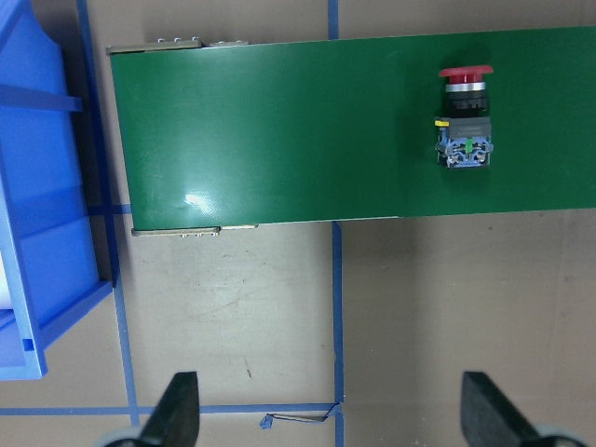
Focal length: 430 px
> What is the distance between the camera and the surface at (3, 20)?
approx. 32.2 centimeters
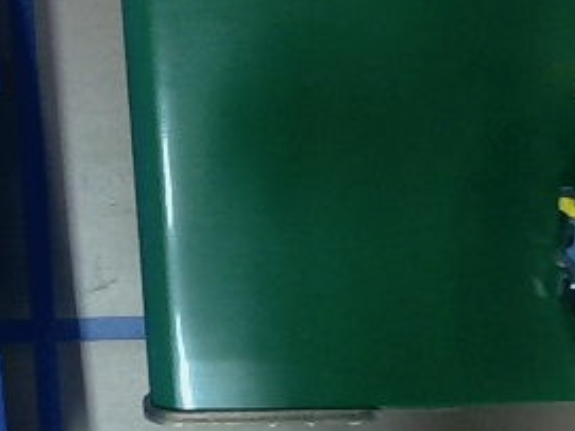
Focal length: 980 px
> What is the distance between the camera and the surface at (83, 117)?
approx. 39.2 centimeters
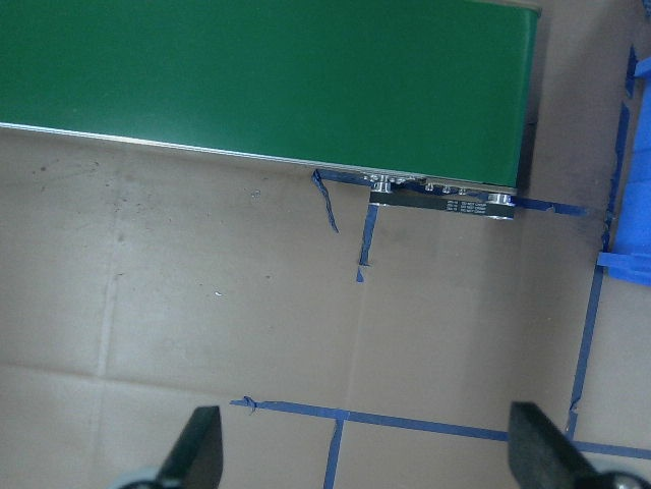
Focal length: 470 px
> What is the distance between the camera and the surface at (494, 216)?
approx. 40.9 centimeters
